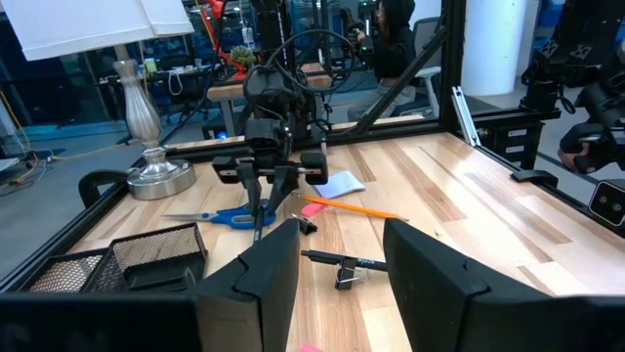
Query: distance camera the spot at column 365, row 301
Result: approx. 323 millimeters
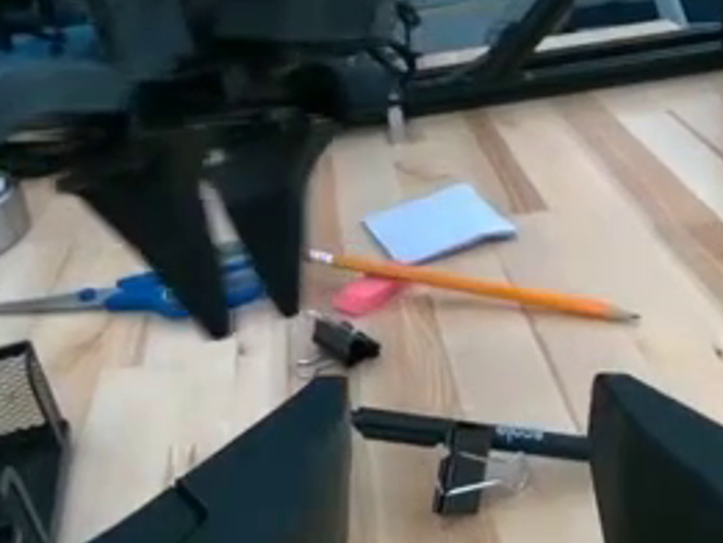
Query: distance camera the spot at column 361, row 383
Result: approx. 426 millimeters
